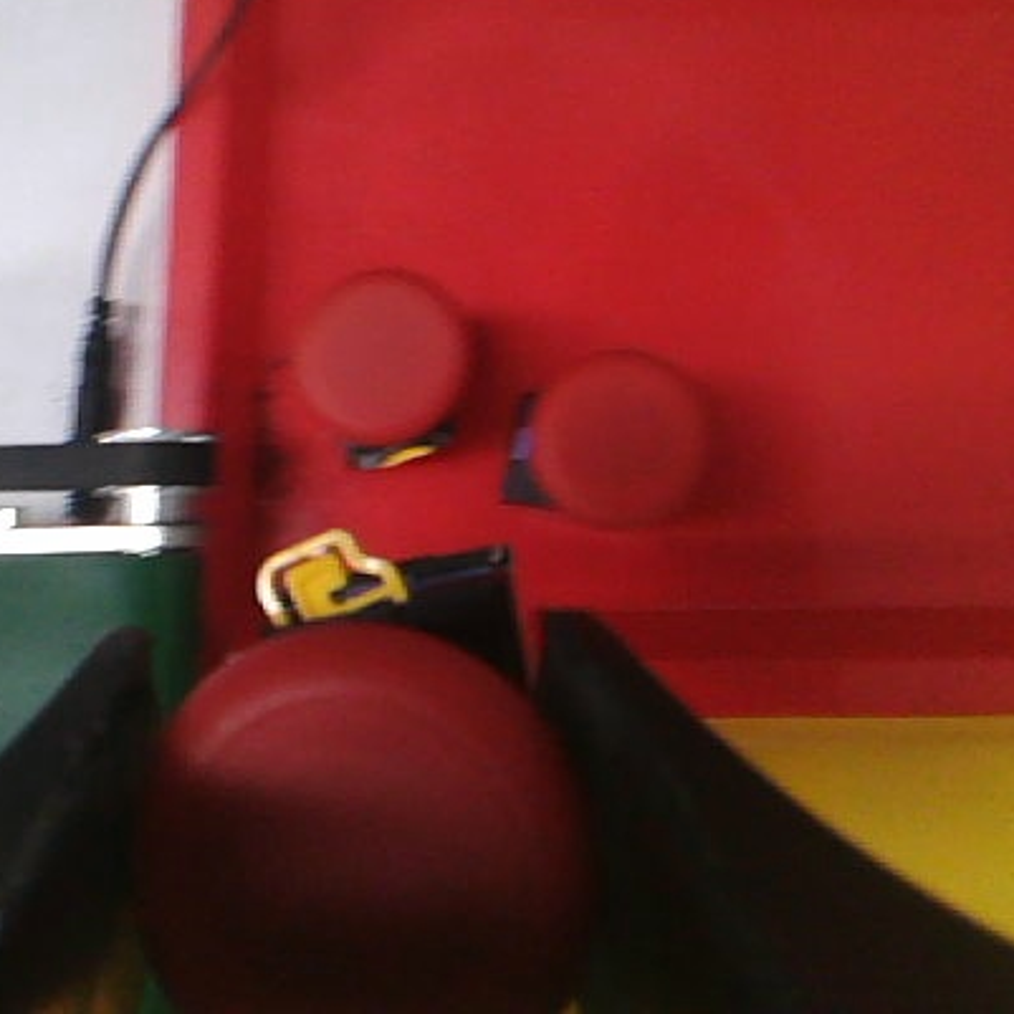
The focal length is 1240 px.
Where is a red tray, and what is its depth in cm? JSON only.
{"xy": [952, 102], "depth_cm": 34.5}
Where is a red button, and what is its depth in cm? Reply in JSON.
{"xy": [367, 848], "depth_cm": 9.1}
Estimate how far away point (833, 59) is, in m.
0.348
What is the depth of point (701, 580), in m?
0.328
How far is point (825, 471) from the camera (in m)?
0.331
